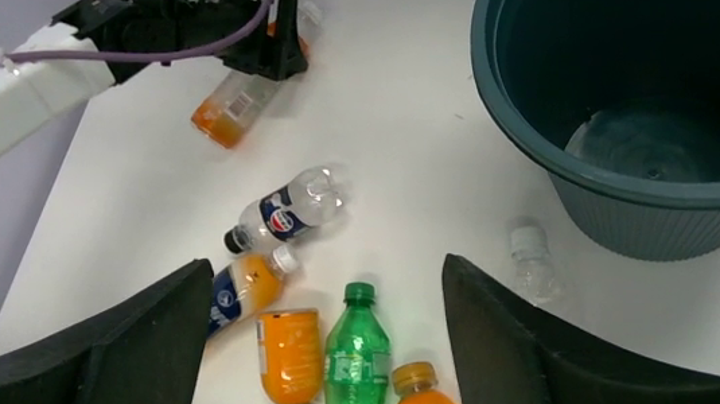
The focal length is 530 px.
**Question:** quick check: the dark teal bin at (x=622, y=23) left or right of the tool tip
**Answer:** Right.

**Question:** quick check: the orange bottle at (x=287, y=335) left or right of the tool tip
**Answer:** Left.

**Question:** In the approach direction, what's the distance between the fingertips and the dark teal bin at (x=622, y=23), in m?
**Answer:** Roughly 0.287 meters.

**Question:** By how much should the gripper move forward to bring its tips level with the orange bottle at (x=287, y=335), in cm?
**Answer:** Roughly 14.4 centimeters.

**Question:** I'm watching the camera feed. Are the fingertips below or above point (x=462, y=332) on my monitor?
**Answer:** Above.

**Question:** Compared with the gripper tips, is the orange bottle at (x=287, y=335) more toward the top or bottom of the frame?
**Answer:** Bottom.

